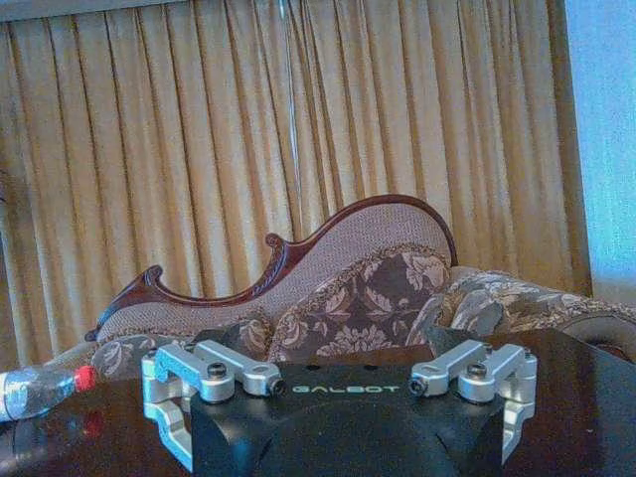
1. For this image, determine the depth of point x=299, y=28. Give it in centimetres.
~224.7 centimetres
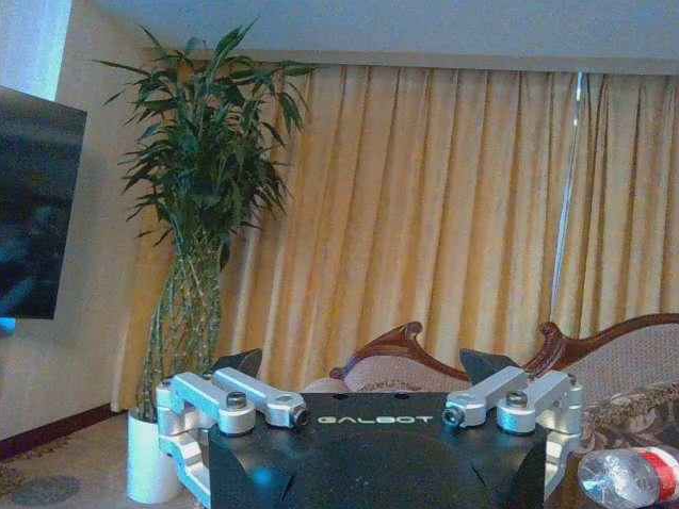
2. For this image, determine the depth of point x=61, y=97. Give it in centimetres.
~203.8 centimetres
